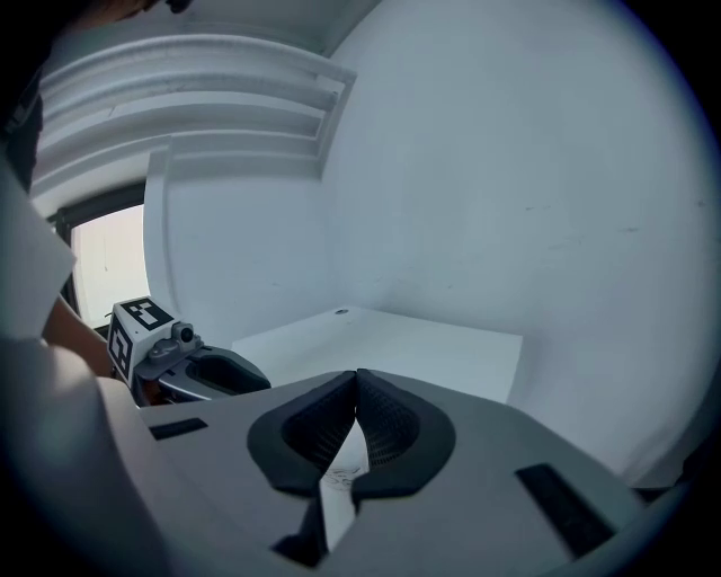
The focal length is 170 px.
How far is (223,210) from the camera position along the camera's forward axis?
0.699 metres

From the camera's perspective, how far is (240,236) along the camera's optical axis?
761 mm

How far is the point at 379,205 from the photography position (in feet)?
2.246

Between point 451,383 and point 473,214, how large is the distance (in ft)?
1.466

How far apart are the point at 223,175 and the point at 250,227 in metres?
0.345

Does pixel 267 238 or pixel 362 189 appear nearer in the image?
pixel 362 189

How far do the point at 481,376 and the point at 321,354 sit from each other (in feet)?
1.303

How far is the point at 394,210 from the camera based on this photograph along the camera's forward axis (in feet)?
2.072

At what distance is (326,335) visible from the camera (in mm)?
585

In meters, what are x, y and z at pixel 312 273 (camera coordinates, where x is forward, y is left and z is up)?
(1.001, 0.292, 0.079)

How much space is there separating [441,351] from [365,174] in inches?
30.11

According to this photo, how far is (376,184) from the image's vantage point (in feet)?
2.185

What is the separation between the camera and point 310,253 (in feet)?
3.245

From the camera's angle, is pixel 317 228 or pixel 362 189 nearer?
pixel 362 189

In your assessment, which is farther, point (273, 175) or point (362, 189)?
point (273, 175)

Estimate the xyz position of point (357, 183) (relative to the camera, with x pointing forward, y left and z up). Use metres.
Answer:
(0.748, 0.016, 0.499)

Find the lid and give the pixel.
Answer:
(341, 473)

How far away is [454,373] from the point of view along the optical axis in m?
0.300
